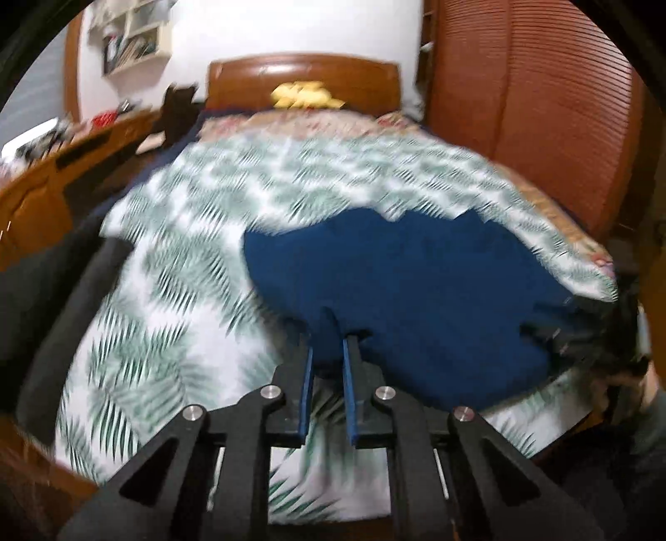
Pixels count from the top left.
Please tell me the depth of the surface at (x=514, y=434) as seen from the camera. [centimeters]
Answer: It's 16.1 cm away.
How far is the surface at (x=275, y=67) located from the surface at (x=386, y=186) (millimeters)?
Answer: Around 1573 mm, point to point.
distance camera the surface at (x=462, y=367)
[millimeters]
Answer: 203 mm, roughly.
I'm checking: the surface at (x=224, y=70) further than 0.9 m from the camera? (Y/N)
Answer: Y
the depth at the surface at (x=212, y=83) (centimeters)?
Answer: The depth is 130.8 cm.
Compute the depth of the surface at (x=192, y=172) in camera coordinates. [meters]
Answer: That's 0.634 m.
